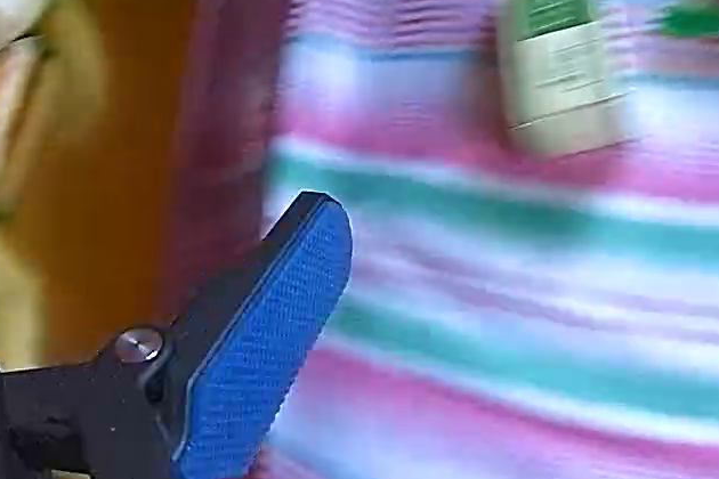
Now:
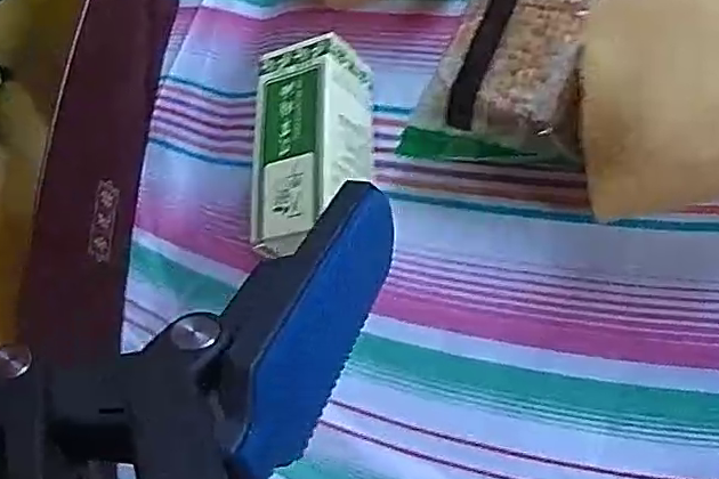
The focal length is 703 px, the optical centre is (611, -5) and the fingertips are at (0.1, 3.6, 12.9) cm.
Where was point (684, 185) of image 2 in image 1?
out of view
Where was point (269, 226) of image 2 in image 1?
[539, 103]
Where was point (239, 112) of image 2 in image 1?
[417, 5]
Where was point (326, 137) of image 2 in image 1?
[601, 11]
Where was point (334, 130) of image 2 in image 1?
[607, 4]
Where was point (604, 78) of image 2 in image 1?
out of view
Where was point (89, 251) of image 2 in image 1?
[241, 152]
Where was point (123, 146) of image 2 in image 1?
[269, 40]
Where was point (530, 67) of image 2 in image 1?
out of view
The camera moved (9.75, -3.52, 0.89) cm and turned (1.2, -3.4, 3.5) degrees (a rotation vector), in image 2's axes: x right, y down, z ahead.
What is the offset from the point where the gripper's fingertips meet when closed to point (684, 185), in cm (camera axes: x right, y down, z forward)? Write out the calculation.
Match in image 1: out of view, so can't triangulate
Depth ≈ 17.8 cm
Right of the camera ≈ 1.9 cm
Down from the camera ≈ 5.0 cm
Offset = (right, down, depth) − fingertips = (1.9, 5.0, 17.8) − (0.1, 3.6, 12.9) = (1.8, 1.4, 4.9) cm
Between the fingers? no
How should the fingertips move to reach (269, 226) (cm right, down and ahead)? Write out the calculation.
Match in image 1: (539, 103)
Lens distortion: too large to triangulate
Depth ≈ 18.5 cm
Right of the camera ≈ -10.3 cm
Down from the camera ≈ 6.9 cm
Offset = (right, down, depth) − fingertips = (-10.3, 6.9, 18.5) − (0.1, 3.6, 12.9) = (-10.4, 3.3, 5.6) cm
Between the fingers? no
